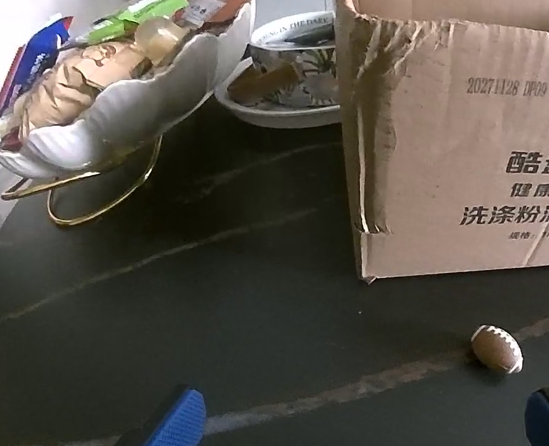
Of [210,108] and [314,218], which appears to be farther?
[210,108]

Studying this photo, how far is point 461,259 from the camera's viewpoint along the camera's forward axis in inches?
7.72

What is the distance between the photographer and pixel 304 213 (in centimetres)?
27.4

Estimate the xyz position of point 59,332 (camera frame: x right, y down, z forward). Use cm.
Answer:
(-16.6, 7.3, 24.8)

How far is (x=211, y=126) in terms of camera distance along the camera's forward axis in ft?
1.307

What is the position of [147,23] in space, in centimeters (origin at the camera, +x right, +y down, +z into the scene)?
(-11.2, -16.4, 27.4)

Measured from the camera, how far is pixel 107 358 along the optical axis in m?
0.223

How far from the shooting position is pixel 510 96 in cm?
12.0

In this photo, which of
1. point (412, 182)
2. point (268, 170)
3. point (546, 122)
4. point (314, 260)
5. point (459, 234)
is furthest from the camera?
point (268, 170)

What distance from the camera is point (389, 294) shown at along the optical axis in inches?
8.31

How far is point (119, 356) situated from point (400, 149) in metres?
0.203

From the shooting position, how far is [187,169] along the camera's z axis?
349 mm

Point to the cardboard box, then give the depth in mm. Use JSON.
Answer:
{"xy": [536, 146], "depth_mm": 133}

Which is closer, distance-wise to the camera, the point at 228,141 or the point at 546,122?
the point at 546,122

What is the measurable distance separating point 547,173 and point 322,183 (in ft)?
0.568

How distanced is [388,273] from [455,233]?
0.156 ft

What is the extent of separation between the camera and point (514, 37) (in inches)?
4.07

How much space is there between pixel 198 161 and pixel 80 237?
129 millimetres
